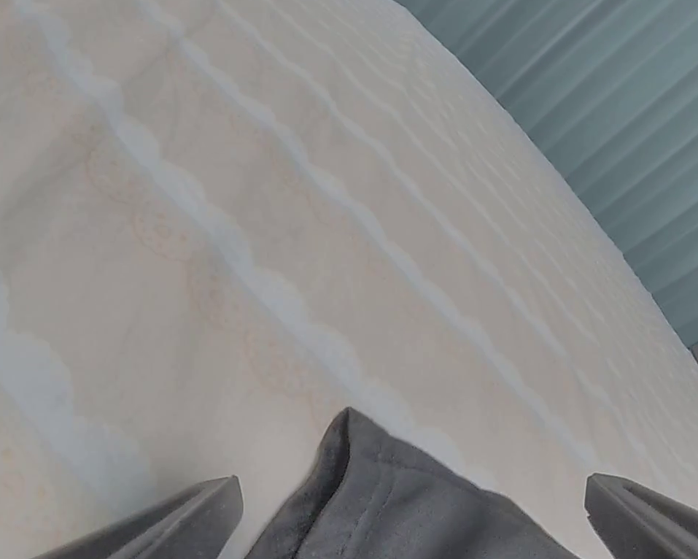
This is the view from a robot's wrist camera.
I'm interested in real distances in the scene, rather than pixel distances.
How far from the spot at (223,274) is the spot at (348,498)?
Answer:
0.082 m.
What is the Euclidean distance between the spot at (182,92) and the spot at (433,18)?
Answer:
1.392 m.
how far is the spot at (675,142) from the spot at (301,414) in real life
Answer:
1.451 m.
